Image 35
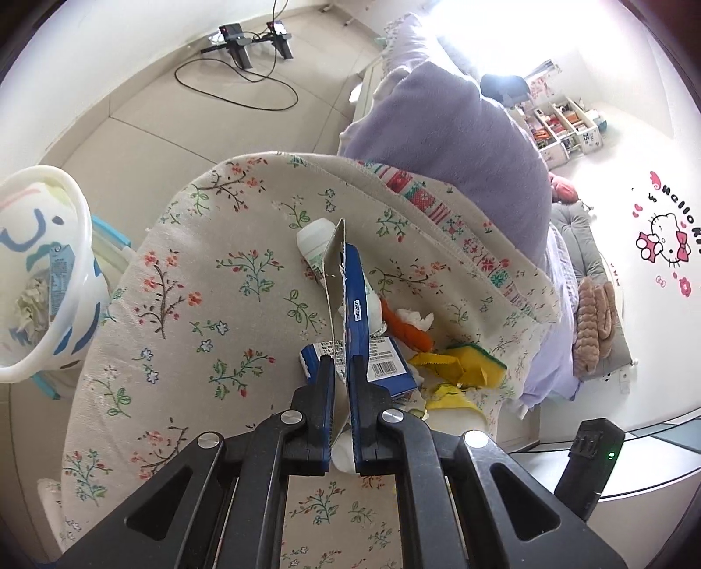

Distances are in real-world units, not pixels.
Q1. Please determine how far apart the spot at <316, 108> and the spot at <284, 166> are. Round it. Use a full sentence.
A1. The vector from the spot at <316, 108> to the spot at <284, 166> has a length of 84cm.

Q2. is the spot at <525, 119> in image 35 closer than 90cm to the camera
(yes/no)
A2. no

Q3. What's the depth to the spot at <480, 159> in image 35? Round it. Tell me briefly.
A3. The spot at <480, 159> in image 35 sits 20cm from the camera.

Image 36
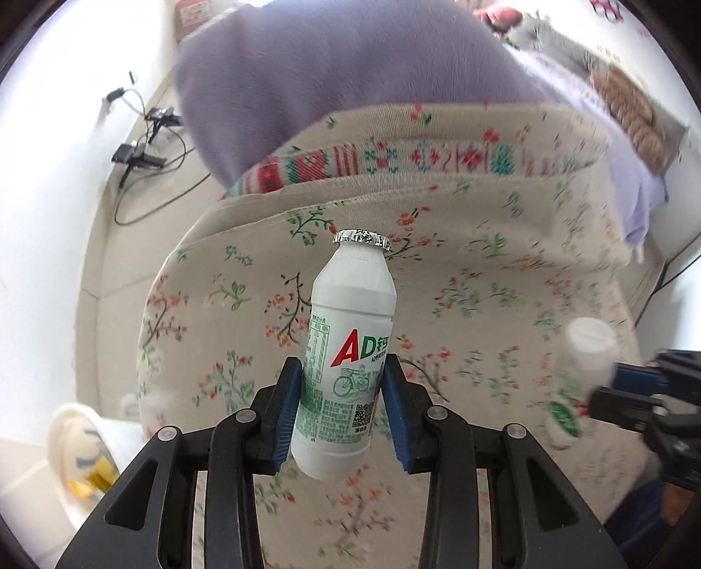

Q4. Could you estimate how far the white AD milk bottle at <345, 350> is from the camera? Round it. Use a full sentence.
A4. From the lens, the white AD milk bottle at <345, 350> is about 10cm away.

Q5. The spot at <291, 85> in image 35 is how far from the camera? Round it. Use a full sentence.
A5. As far as I can tell, the spot at <291, 85> in image 35 is 77cm from the camera.

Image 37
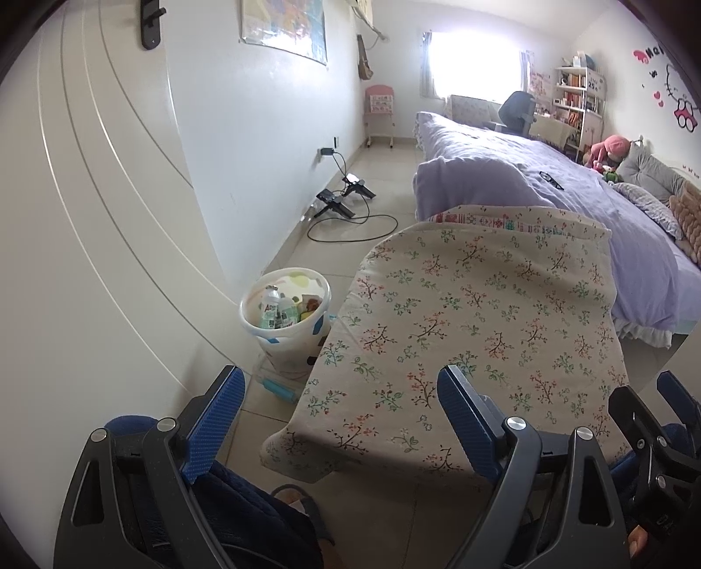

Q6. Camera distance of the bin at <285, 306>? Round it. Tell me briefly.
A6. The camera is separated from the bin at <285, 306> by 52cm.

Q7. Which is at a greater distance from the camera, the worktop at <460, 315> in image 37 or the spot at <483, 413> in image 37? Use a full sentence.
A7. Of the worktop at <460, 315> in image 37 and the spot at <483, 413> in image 37, the one sitting further away is the worktop at <460, 315> in image 37.

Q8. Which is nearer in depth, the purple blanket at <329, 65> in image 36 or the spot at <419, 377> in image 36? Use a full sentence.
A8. When the purple blanket at <329, 65> in image 36 and the spot at <419, 377> in image 36 are compared by distance to the camera, the closer is the purple blanket at <329, 65> in image 36.

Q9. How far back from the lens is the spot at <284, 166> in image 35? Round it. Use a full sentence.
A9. Seen from the camera, the spot at <284, 166> in image 35 lies at a depth of 21cm.

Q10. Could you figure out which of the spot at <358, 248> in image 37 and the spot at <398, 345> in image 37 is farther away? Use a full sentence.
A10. Comparing how far the spot at <358, 248> in image 37 and the spot at <398, 345> in image 37 are from the camera, the farther is the spot at <358, 248> in image 37.

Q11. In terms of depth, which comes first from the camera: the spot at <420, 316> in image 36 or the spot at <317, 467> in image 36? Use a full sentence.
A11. Weighing the spot at <420, 316> in image 36 against the spot at <317, 467> in image 36 for camera distance, the nearer is the spot at <317, 467> in image 36.

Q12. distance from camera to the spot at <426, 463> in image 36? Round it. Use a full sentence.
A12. The distance between the camera and the spot at <426, 463> in image 36 comes out to 6cm.

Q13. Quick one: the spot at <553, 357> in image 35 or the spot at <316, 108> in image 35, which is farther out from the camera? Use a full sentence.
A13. Comparing the spot at <553, 357> in image 35 and the spot at <316, 108> in image 35, the more distant object is the spot at <316, 108> in image 35.

